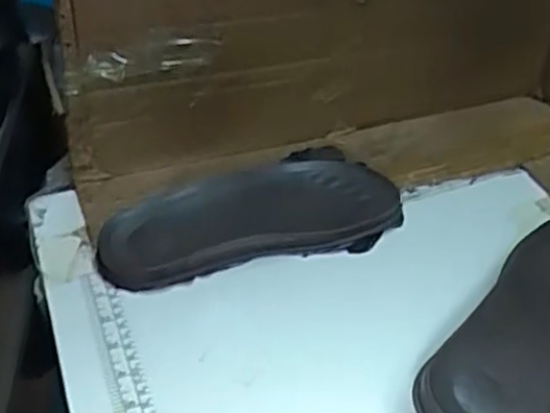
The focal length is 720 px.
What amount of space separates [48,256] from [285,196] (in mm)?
194

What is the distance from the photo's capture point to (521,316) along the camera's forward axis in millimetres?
486

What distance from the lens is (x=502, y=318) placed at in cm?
47.7

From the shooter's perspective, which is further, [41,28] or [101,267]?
[41,28]

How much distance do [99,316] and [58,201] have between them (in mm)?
135

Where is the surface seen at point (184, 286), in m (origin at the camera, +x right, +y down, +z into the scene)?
(-0.068, 0.060, 0.541)

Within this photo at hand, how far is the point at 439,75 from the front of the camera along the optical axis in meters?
0.72

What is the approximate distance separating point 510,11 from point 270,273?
15.86 inches

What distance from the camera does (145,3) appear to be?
2.112ft

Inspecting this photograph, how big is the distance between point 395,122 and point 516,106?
14.0 cm

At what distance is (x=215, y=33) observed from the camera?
23.29 inches

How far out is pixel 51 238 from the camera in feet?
1.88

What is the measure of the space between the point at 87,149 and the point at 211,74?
123 millimetres

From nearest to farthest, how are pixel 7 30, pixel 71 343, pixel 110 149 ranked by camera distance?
pixel 71 343
pixel 110 149
pixel 7 30

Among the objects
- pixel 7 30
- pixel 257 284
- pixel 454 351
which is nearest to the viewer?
pixel 454 351

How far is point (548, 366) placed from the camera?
457 millimetres

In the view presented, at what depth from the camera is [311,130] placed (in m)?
0.68

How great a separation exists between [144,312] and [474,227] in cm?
29.2

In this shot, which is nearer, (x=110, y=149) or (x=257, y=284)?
(x=257, y=284)

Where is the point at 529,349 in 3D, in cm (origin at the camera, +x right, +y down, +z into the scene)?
(16.5, 9.3, 46.3)

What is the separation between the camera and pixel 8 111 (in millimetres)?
897

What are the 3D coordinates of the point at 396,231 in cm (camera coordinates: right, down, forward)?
(10.1, 2.0, 59.9)

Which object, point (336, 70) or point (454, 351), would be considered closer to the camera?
point (454, 351)
